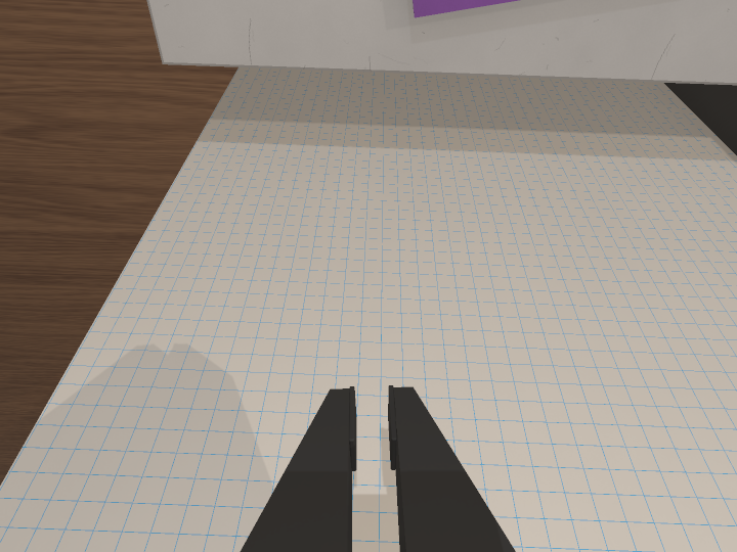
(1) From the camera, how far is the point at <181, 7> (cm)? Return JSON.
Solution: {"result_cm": 25.8}
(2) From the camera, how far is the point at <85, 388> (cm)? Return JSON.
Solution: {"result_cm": 21.1}
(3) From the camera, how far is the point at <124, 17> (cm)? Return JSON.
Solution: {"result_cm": 108.4}
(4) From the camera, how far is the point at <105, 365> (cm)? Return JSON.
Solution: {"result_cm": 22.0}
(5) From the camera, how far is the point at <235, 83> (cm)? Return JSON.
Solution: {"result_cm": 44.4}
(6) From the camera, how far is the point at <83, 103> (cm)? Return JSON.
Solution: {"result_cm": 121.7}
